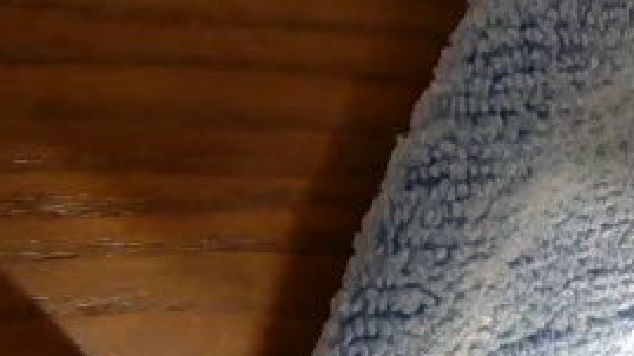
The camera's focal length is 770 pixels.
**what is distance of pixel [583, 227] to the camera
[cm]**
~12 cm.

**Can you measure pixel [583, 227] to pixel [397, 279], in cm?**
~4 cm.

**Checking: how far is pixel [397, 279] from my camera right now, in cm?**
~11 cm.

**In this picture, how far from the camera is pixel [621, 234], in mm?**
~127 mm.

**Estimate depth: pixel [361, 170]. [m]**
~0.11 m.

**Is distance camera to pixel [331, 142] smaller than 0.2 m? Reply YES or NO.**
YES.

